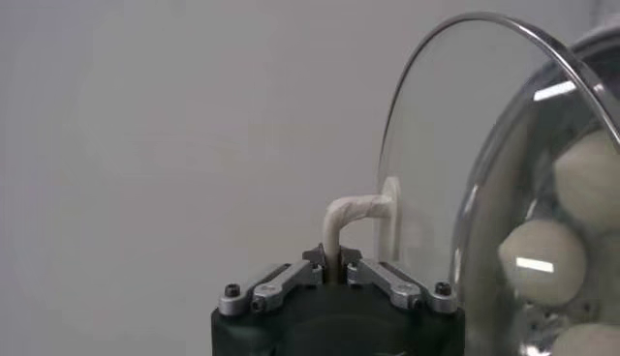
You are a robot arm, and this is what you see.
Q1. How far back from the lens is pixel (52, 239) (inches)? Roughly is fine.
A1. around 21 in

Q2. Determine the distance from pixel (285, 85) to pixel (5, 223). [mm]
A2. around 537 mm

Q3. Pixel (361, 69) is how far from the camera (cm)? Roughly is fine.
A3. around 53 cm

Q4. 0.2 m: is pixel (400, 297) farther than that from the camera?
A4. nope

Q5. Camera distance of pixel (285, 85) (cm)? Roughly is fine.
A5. around 54 cm

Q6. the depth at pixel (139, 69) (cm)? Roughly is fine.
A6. around 55 cm

